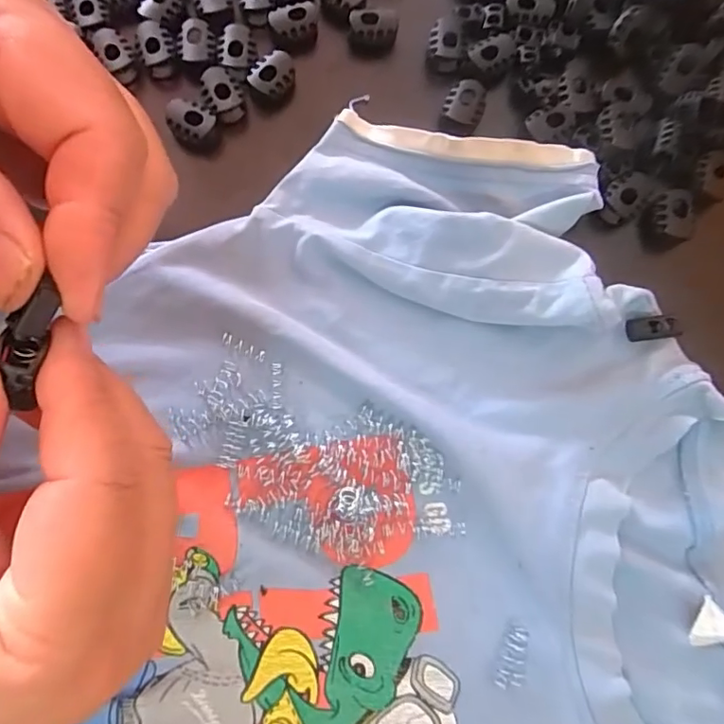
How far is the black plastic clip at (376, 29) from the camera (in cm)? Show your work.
Edges: (348, 32), (398, 32)
True span ≈ 2.3 cm
Apparent span = 398 − 348 = 50 px
Focal length ≈ 530 px
Distance from the camera = focal length × true span ÷ apparent span = 530 × 2.3 ÷ 50 = 24.4 cm
